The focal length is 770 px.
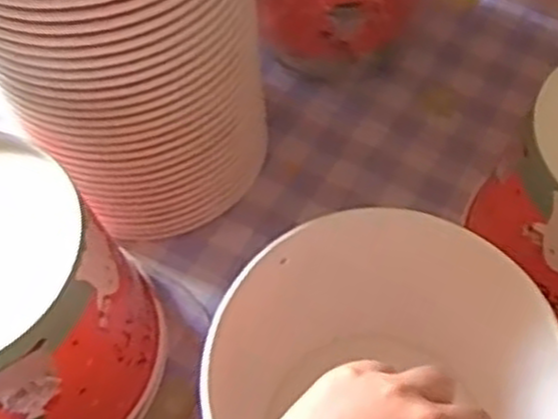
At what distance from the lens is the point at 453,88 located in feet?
1.925

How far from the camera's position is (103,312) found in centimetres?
39.4

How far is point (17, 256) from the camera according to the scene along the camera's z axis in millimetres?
364

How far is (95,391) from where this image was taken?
41.4cm

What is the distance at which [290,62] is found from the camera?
59.1cm

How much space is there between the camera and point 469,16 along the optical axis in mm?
620

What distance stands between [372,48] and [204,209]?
0.547ft

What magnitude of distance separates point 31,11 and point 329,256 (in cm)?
18.1

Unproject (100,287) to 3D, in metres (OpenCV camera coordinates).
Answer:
(-0.086, 0.038, 0.387)

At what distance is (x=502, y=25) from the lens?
2.023 feet

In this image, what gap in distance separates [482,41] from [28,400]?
1.409 ft

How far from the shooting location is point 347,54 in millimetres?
552

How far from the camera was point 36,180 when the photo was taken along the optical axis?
1.269 ft

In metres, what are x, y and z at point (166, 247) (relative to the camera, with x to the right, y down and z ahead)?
(-0.075, 0.026, 0.532)

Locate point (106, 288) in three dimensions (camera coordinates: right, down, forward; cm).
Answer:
(-8.5, 3.9, 39.5)
